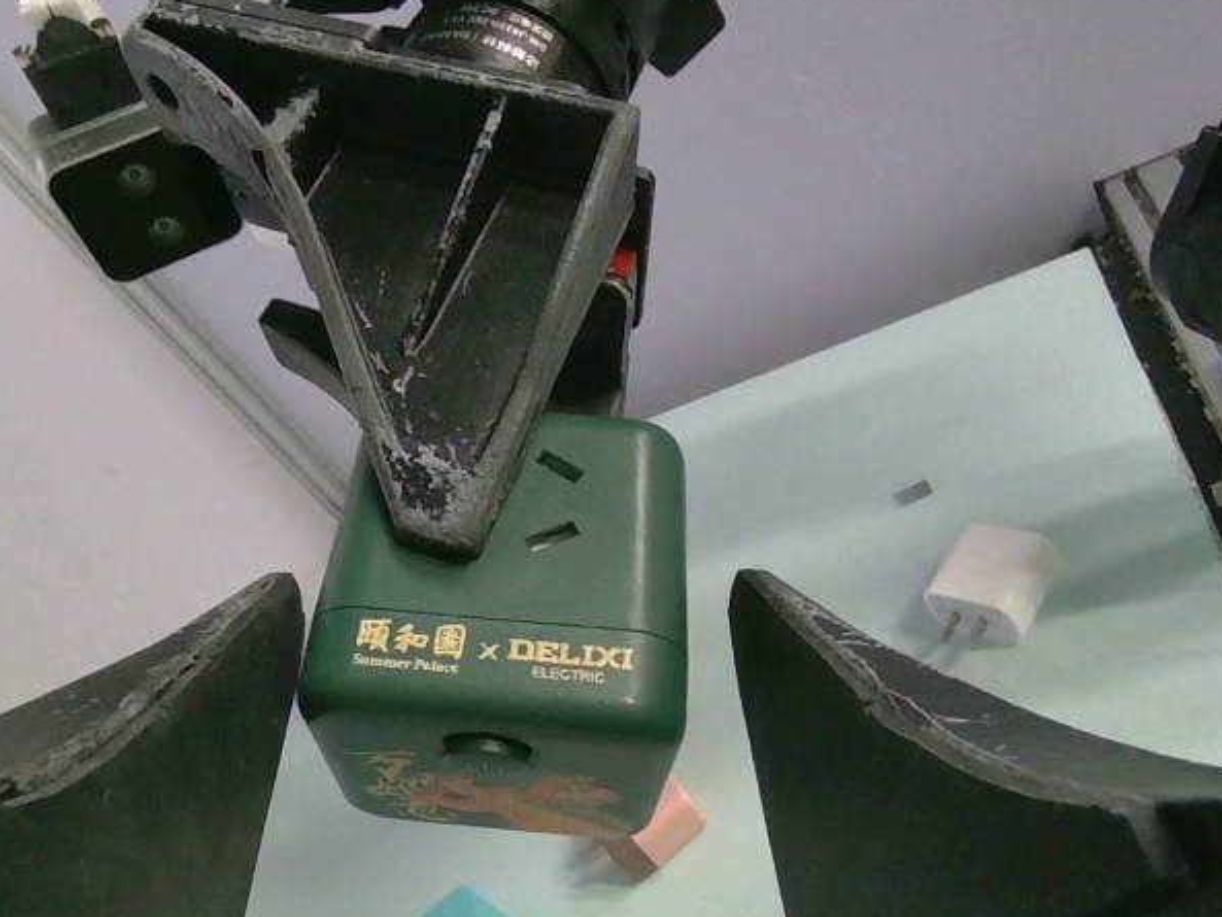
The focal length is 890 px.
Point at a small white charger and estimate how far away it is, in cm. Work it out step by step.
Location: (1002, 567)
Edges: (964, 630), (1023, 531)
Apparent size = sqrt((1023 - 964)^2 + (630 - 531)^2) = 115 px
True size: about 5.1 cm
Distance = focal length * true size / apparent size = 890 * 5.1 / 115 = 39.5 cm
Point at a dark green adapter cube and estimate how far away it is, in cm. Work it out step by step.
Location: (497, 666)
Edges: (320, 600), (685, 636)
Apparent size = sqrt((685 - 320)^2 + (636 - 600)^2) = 367 px
True size: about 5.4 cm
Distance = focal length * true size / apparent size = 890 * 5.4 / 367 = 13.1 cm
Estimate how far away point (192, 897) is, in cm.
10.0
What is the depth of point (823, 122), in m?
0.603
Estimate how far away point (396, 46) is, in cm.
16.0
